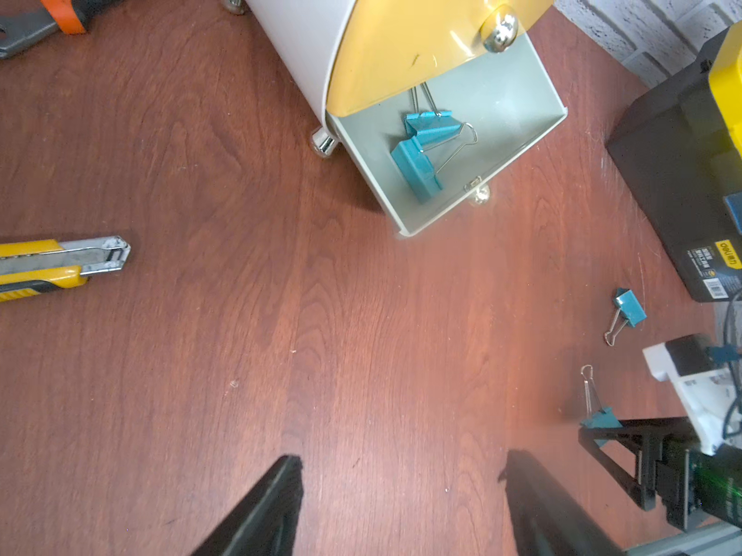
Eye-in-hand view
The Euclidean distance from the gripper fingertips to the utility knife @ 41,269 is 232 mm.
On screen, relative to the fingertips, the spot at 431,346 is higher.
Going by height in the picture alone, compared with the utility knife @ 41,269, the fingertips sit lower.
